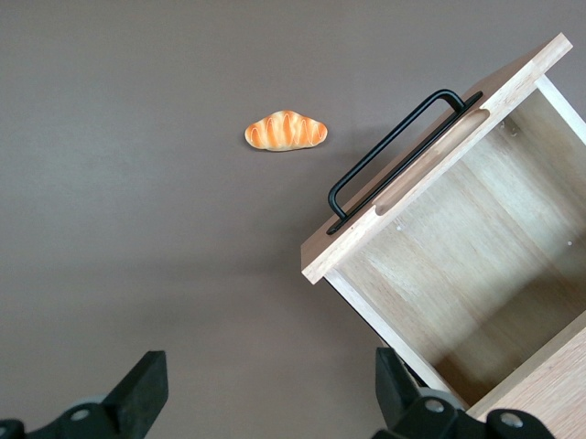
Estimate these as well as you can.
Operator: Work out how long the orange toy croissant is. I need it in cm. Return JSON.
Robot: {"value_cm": 13.6}
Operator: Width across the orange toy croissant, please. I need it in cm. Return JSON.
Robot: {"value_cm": 6.5}
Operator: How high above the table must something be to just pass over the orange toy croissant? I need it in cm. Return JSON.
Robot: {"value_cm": 2.4}
